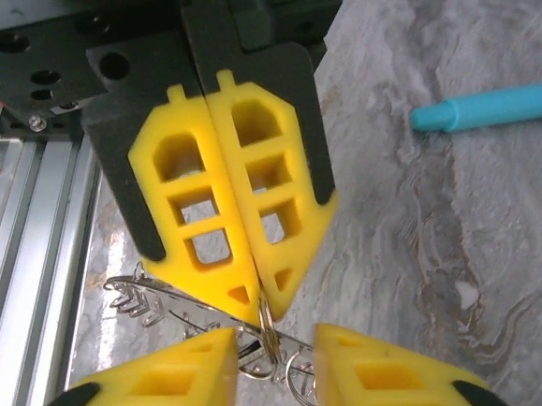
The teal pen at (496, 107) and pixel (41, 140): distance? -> 41.6 cm.
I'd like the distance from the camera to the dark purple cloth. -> No dark purple cloth visible.
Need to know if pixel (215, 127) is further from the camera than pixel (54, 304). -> No.
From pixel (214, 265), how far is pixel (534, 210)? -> 34.1 cm.
